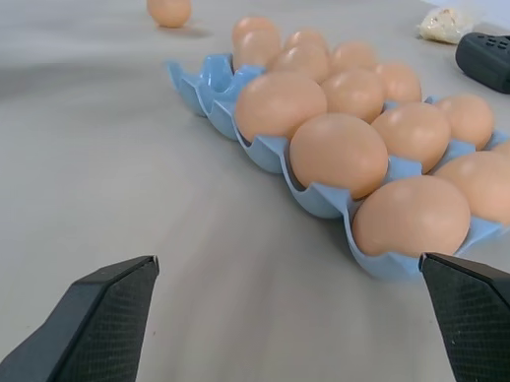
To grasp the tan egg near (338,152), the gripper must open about 4.6 centimetres.
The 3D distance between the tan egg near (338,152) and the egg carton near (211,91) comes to 12.1 centimetres.
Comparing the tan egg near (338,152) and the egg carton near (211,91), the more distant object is the egg carton.
